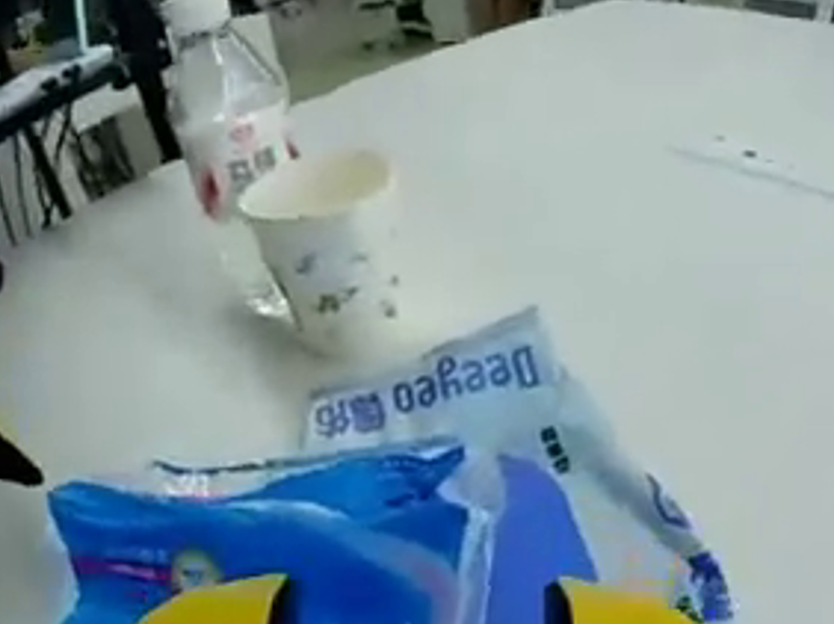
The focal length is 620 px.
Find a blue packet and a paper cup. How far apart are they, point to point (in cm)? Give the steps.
Blue packet: pixel (380, 530), depth: about 16.1 cm
Paper cup: pixel (341, 264), depth: about 25.7 cm
Offset in the image plane: about 8.1 cm
Depth offset = 25.7 - 16.1 = 9.6 cm
Total distance = sqrt(offset in the image plane^2 + depth offset^2) = sqrt(8.1^2 + 9.6^2) = 12.6 cm
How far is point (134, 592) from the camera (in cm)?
16.8
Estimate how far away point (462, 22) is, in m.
4.002
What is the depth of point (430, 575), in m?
0.150
